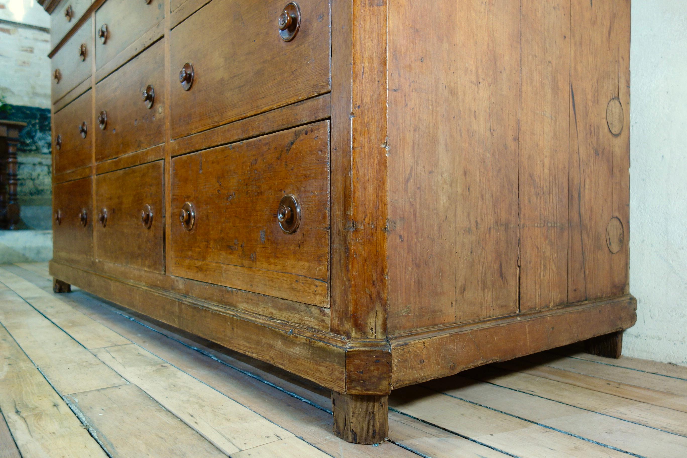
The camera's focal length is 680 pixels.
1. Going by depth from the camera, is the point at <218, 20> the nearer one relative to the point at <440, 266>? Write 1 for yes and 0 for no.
0
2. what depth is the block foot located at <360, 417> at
90.5 centimeters
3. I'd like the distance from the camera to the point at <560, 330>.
114.8 centimeters
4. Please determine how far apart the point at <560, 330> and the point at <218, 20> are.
78.7 centimeters
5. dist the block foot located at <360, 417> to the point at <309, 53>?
51.3 centimeters
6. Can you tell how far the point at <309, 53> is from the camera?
97.4 centimeters
